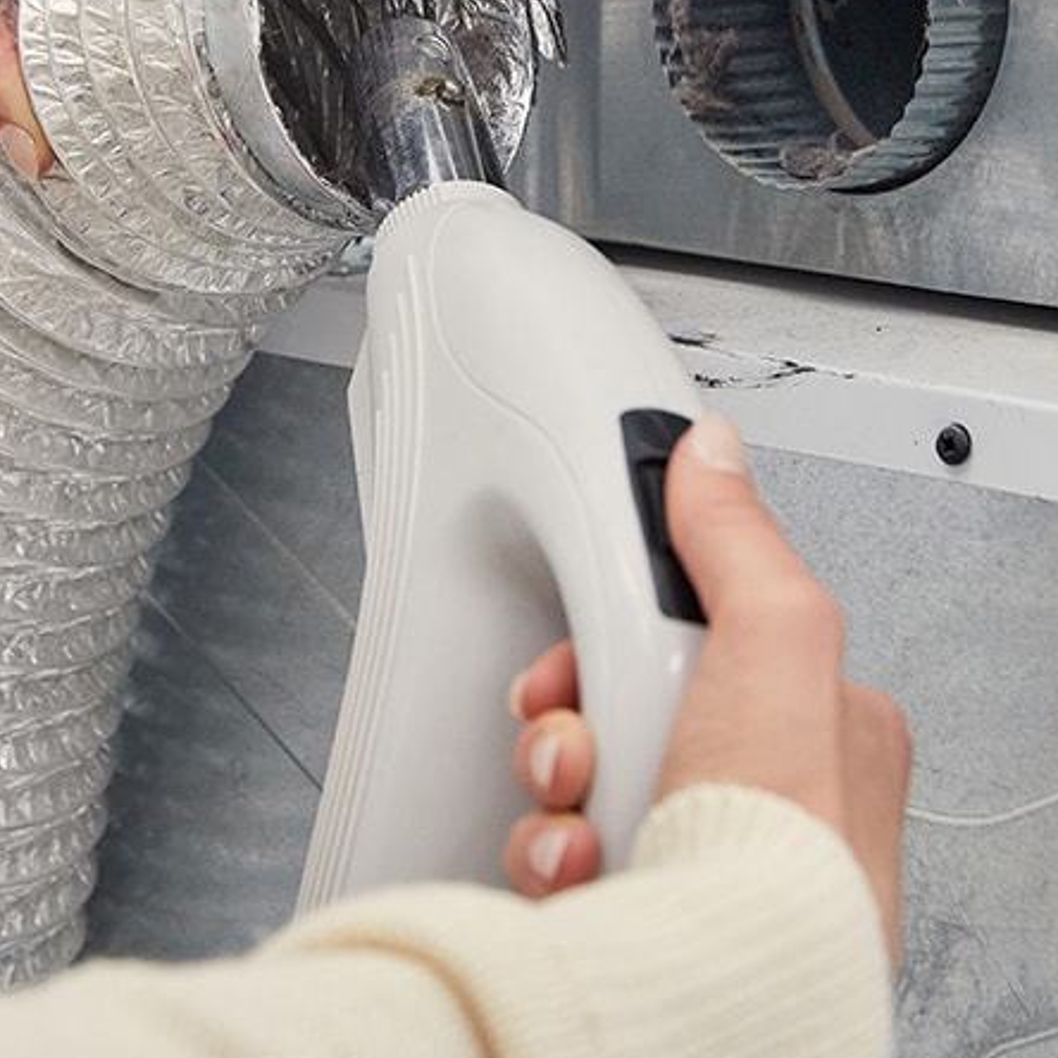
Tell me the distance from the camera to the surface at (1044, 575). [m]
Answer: 1.029
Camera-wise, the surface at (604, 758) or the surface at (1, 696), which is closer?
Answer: surface at (604, 758)
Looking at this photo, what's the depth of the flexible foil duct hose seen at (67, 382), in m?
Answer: 1.145
